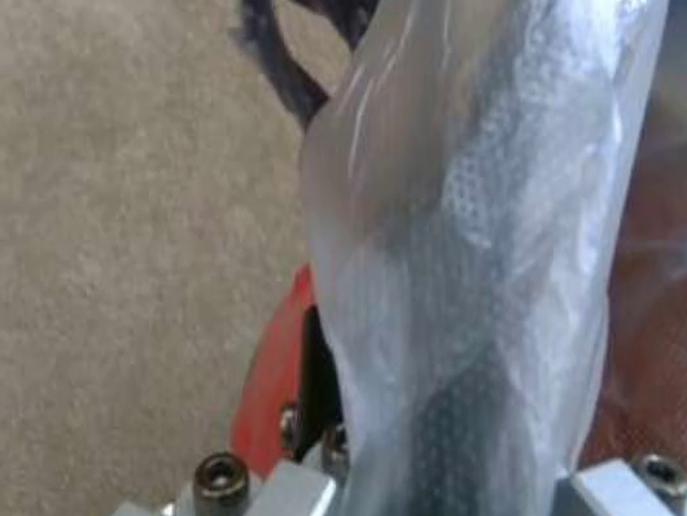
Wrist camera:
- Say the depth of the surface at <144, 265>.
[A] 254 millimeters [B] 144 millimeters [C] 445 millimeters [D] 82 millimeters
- [C]
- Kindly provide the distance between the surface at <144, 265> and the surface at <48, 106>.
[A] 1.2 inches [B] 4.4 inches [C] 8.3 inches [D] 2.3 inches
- [B]
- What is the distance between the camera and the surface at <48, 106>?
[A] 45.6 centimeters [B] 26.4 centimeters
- [A]
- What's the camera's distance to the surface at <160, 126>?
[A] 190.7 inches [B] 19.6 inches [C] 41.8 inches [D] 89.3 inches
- [B]
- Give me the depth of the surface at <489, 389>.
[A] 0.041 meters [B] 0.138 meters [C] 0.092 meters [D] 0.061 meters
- [C]
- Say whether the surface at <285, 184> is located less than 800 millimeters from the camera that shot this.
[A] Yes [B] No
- [A]
